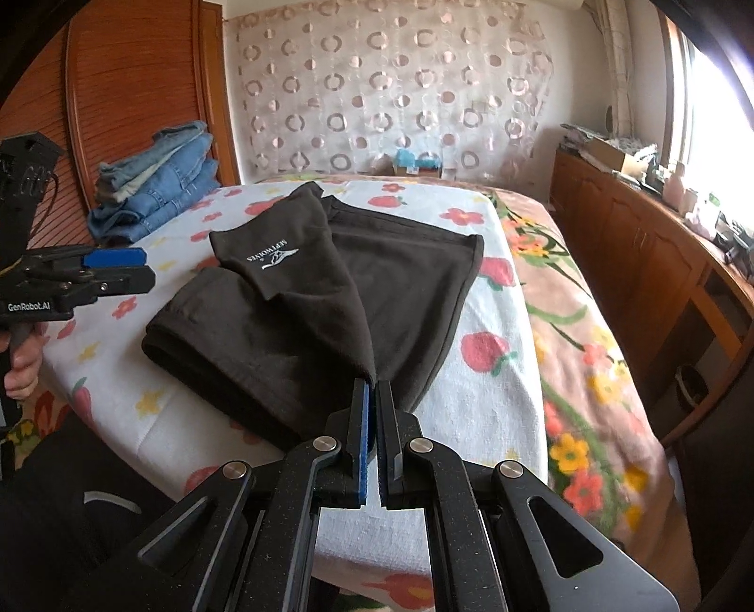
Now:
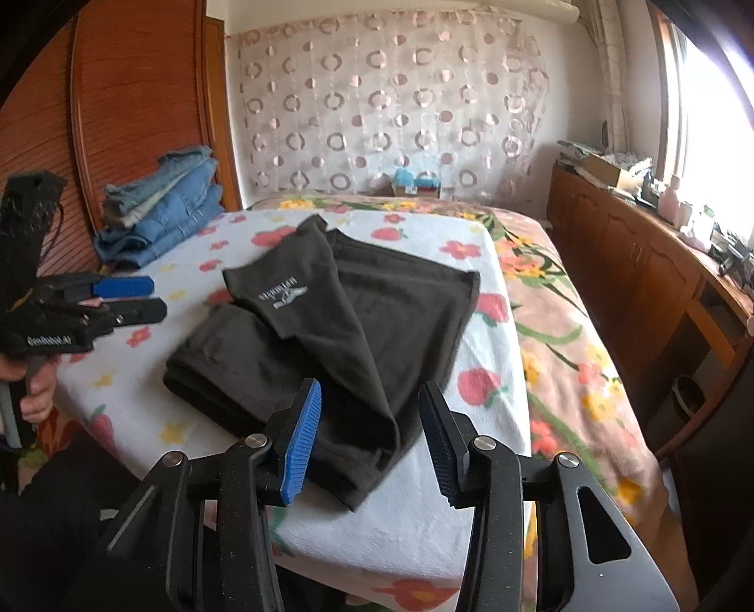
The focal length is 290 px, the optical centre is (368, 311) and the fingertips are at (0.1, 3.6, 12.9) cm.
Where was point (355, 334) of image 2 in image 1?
[345, 289]
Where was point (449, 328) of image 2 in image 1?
[450, 291]
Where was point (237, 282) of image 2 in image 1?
[224, 244]
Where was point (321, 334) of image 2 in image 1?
[308, 292]
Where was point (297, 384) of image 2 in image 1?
[281, 347]
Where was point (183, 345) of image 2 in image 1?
[163, 308]
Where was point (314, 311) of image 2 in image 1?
[303, 270]
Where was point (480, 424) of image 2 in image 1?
[488, 393]
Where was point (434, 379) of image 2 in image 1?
[434, 343]
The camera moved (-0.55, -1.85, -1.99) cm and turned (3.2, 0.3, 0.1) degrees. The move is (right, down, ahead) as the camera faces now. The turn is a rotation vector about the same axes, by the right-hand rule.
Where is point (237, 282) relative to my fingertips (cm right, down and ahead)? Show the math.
Match in image 1: (224, 244)
Lens distortion: too large to triangulate
Depth: about 26.4 cm
Right of the camera: about -12.9 cm
Down from the camera: about -2.9 cm
Offset = (right, down, depth) - fingertips = (-12.9, -2.9, 26.4) - (0.1, 3.6, 12.9) = (-13.0, -6.5, 13.5) cm
Between the fingers? no
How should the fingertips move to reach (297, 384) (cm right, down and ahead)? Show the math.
Match in image 1: (281, 347)
Lens distortion: too large to triangulate
Depth: about 18.8 cm
Right of the camera: about -4.9 cm
Down from the camera: about 4.9 cm
Offset = (right, down, depth) - fingertips = (-4.9, 4.9, 18.8) - (0.1, 3.6, 12.9) = (-5.0, 1.3, 5.9) cm
Between the fingers? no
